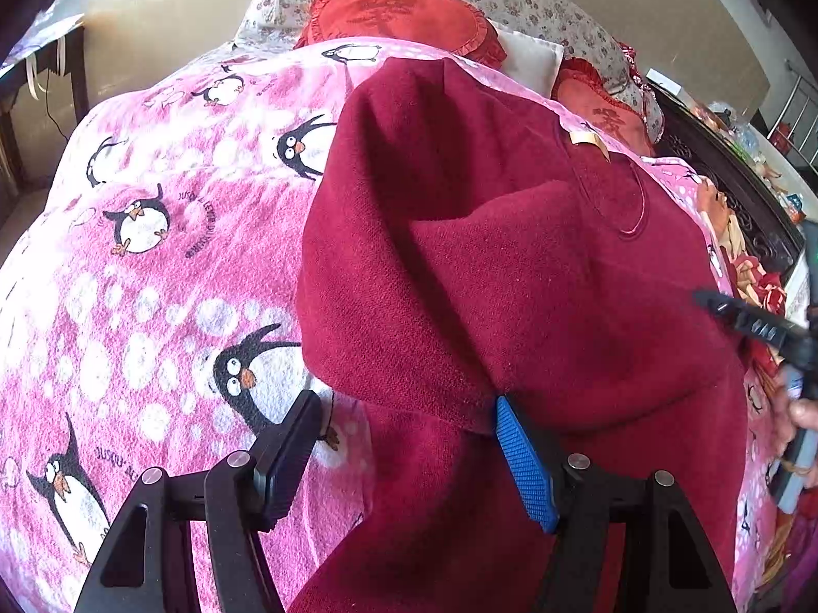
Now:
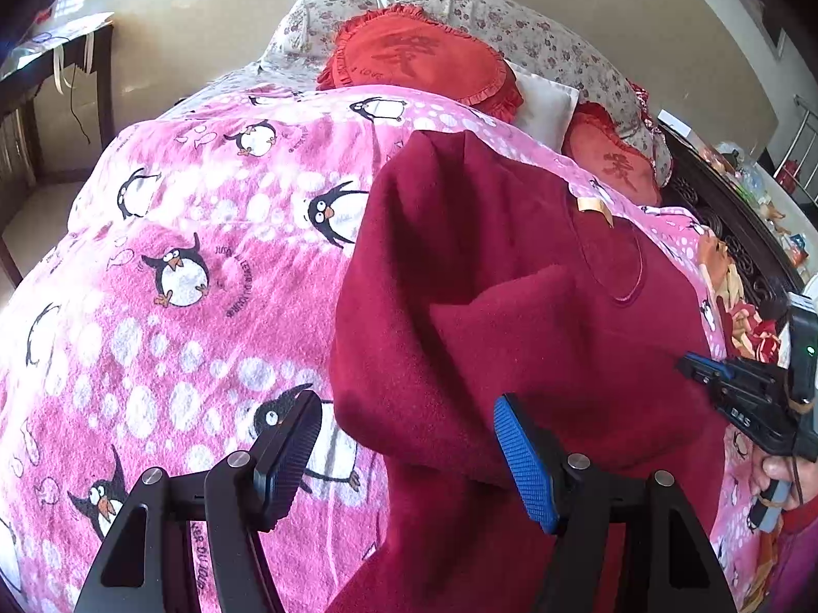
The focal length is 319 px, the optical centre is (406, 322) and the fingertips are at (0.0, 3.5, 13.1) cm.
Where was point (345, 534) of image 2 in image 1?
[325, 503]
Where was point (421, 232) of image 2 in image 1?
[400, 148]
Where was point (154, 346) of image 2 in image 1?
[109, 297]
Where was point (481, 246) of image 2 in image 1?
[470, 169]
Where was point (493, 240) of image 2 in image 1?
[481, 163]
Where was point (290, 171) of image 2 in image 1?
[258, 113]
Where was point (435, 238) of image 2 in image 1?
[416, 155]
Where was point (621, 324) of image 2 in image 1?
[628, 257]
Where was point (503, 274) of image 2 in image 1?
[494, 195]
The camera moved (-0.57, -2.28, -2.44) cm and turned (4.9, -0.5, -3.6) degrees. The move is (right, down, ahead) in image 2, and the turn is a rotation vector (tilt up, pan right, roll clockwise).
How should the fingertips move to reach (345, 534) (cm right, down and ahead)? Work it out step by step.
In image 1: (325, 503)
Lens distortion: significant, but it mostly cancels in the depth
With the camera's turn undone = (325, 503) rotated by (-4.9, 0.5, 3.6) degrees = (311, 535)
Disparity in x = 311 - 345 = -34 px
Pixels from centre = 311 - 406 = -95 px
Depth = (focal length * move right - pixels from centre * move ahead) / disparity = (319 * (-0.57) - (-95) * (-2.44)) / (-34) = (-181.83 - 231.8) / (-34) = -413.63 / (-34) = 12.2 cm
Right of the camera ~ -2.8 cm
Down from the camera ~ 9.8 cm
Offset = (right, down, depth) - fingertips = (-2.8, 9.8, 12.2) - (0.0, 3.5, 13.1) = (-2.8, 6.3, -0.9) cm
If I closed now, would that point be between the fingertips? no
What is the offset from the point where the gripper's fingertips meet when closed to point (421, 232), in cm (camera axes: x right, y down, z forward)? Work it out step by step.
In image 1: (400, 148)
Lens distortion: too large to triangulate
Depth ~ 16.8 cm
Right of the camera ~ 0.8 cm
Down from the camera ~ -4.9 cm
Offset = (right, down, depth) - fingertips = (0.8, -4.9, 16.8) - (0.0, 3.5, 13.1) = (0.8, -8.4, 3.7) cm
If I closed now, would that point be between the fingertips? no
